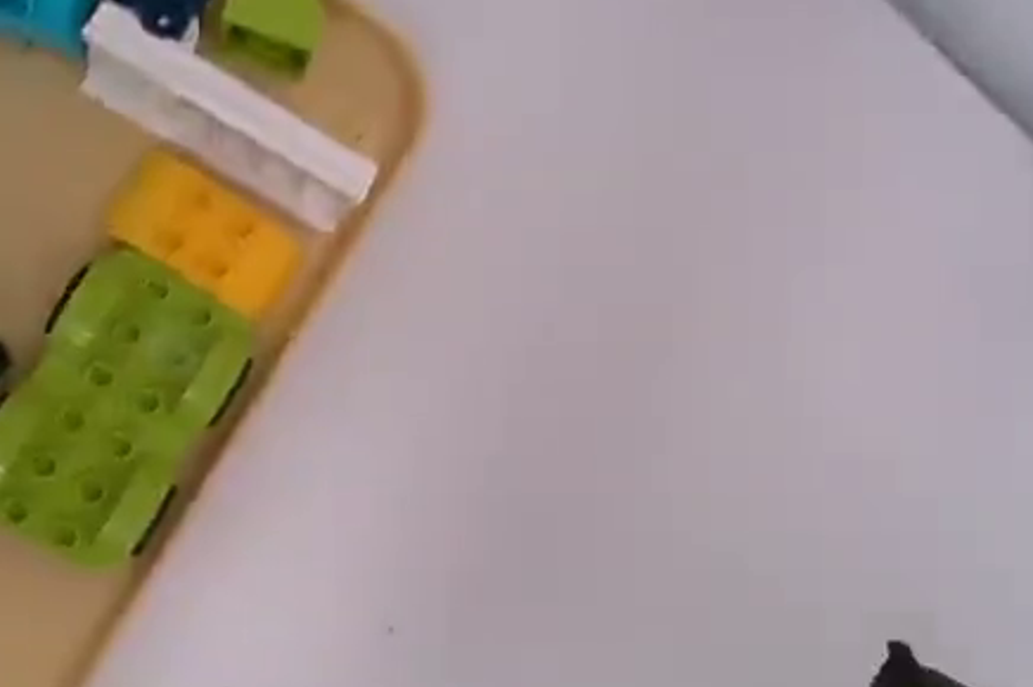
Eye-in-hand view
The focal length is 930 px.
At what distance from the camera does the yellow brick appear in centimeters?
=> It's about 30.4 centimeters away.
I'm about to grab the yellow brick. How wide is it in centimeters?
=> roughly 3.3 centimeters
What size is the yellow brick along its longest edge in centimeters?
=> 6.4 centimeters.
